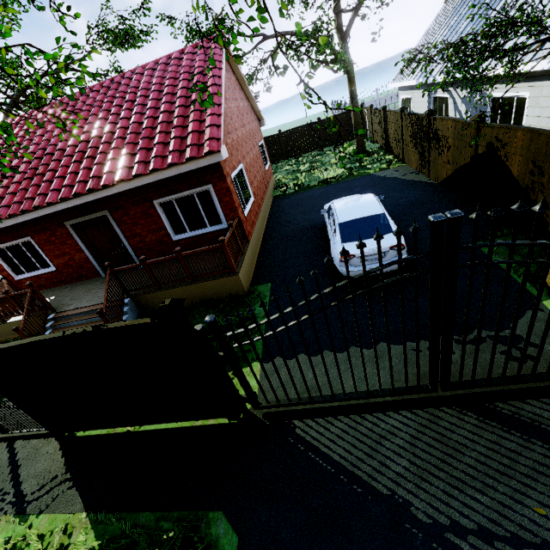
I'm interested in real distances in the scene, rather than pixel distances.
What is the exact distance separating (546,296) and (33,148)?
15607 millimetres

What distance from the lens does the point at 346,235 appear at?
7.05 meters

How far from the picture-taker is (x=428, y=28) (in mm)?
16391

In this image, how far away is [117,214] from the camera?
900 centimetres

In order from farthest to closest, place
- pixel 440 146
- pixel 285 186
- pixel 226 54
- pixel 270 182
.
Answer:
pixel 285 186 > pixel 270 182 > pixel 440 146 > pixel 226 54

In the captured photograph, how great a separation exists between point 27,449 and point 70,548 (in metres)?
2.76

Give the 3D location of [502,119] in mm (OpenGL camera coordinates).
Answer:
(7723, 5270, -9344)

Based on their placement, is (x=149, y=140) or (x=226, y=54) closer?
(x=226, y=54)

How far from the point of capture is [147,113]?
8.84 m

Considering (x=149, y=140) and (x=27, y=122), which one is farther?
(x=149, y=140)

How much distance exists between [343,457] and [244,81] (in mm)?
14654

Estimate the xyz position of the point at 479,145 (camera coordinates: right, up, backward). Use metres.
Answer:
(5.72, 3.63, -7.71)

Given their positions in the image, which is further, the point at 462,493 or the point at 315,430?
the point at 315,430

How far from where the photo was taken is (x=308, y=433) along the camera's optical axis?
14.2 ft

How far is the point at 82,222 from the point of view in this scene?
9273mm

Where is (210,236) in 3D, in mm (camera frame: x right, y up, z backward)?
(-2168, 1278, -9188)

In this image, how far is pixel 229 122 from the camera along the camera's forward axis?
9742mm

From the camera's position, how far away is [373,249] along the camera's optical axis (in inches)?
246

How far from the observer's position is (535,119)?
793cm

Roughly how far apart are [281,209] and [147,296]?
775 cm

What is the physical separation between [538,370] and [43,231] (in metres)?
13.5

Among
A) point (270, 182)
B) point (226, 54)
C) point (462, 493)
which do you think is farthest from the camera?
point (270, 182)

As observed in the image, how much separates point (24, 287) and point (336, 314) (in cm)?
1238
